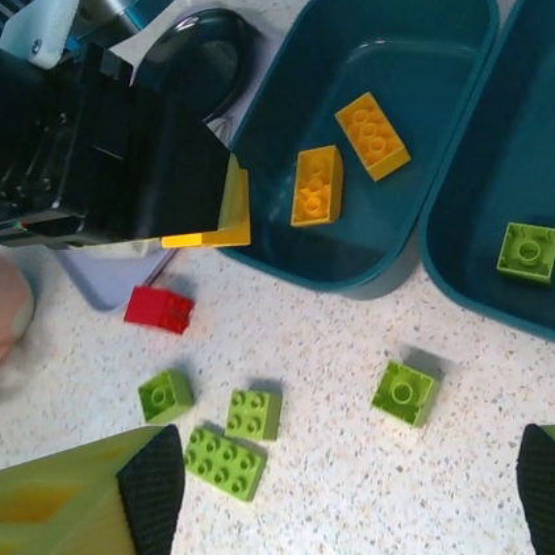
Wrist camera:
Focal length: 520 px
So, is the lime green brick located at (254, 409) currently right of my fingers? no
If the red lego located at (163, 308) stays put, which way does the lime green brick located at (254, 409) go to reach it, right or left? left
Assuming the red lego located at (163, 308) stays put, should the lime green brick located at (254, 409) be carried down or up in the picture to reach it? up
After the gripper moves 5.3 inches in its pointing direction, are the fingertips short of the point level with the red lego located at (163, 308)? yes
